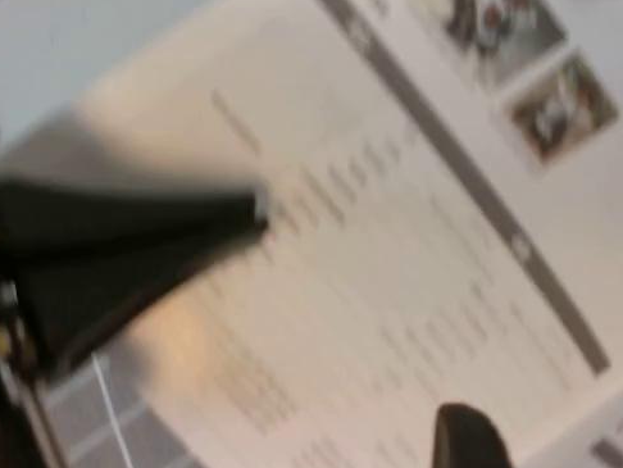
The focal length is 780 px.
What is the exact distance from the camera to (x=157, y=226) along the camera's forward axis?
0.19 meters

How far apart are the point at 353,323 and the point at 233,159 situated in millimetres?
65

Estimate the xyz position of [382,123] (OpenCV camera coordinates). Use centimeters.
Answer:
(2.2, -3.4, 24.5)

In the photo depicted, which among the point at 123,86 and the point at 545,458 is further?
the point at 545,458

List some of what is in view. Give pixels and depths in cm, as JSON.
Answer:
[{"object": "printed page", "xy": [415, 245], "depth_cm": 25.4}]

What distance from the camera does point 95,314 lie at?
0.601 ft

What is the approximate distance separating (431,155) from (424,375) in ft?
0.24

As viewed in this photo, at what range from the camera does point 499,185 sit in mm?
251

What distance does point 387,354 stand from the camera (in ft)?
0.84

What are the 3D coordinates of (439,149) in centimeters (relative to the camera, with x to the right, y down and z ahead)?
(4.0, -2.7, 25.0)

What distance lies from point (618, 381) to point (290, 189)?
131 mm

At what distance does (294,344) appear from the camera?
0.791ft

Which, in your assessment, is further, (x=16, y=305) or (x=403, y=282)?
(x=403, y=282)

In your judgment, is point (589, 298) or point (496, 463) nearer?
point (496, 463)

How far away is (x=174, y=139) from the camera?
22.0 cm

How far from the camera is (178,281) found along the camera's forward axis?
0.654 ft

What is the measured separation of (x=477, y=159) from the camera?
250mm

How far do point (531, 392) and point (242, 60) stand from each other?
14.5 cm
